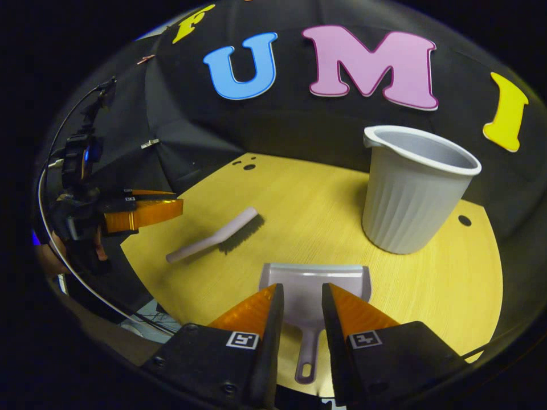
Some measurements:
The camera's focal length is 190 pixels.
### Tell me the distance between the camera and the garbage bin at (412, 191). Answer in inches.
8 inches

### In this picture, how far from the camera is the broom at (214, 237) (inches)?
13 inches

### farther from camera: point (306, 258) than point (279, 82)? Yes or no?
No

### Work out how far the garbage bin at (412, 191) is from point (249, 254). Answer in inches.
13 inches

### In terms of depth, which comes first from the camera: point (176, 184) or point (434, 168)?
Point (434, 168)

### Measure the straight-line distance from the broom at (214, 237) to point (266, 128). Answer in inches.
19 inches

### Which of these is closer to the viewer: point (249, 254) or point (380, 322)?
Point (380, 322)

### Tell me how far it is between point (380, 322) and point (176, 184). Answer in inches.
39 inches

